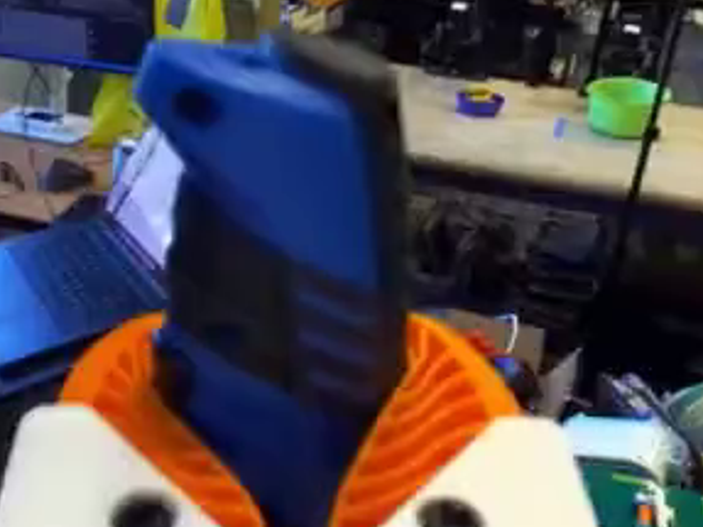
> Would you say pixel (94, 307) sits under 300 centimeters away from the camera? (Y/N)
Y.
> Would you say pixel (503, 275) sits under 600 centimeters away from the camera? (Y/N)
Y.
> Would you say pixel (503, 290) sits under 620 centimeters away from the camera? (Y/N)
Y.
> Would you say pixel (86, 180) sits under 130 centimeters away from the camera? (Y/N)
N.
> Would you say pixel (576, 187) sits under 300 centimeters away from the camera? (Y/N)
Y.
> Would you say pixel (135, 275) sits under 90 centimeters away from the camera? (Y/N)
N.
